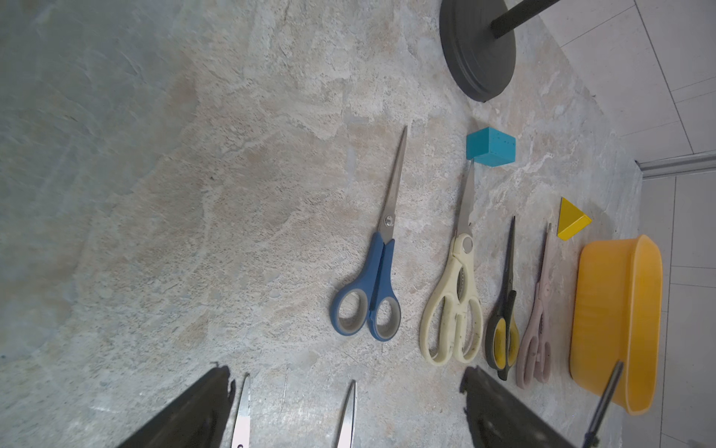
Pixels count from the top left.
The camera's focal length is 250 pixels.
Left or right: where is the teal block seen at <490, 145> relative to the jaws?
Right.
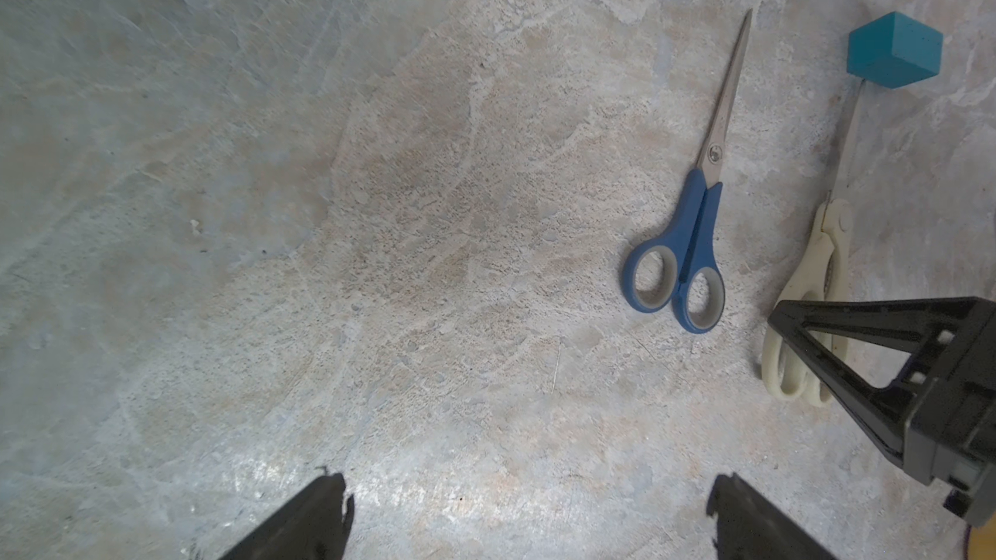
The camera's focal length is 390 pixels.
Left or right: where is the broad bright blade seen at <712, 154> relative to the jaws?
Right.
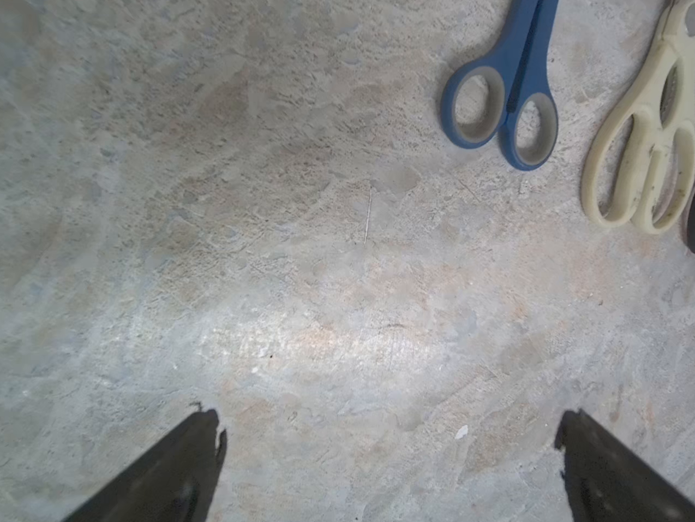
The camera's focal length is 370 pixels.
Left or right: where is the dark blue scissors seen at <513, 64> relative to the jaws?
Right.
